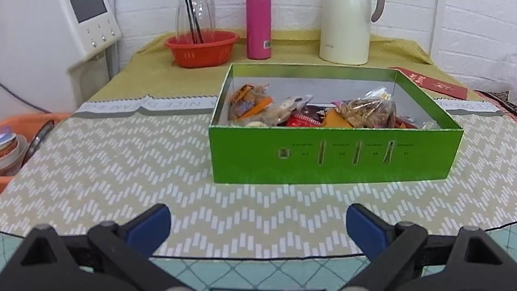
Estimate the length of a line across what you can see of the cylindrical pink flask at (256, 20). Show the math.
True size ≈ 6.4 cm
Opposite edges: (245, 20), (271, 20)
Apparent size = 271 - 245 = 26 px
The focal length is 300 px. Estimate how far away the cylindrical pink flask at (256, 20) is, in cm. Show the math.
Distance from the camera = focal length · true size / apparent size = 300 · 6.4 / 26 = 73.8 cm
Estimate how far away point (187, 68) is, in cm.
68.0
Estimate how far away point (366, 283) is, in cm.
6.4
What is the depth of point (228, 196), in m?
0.30
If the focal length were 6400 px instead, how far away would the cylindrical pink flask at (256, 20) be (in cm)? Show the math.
Distance from the camera = focal length · true size / apparent size = 6400 · 6.4 / 26 = 1575.4 cm
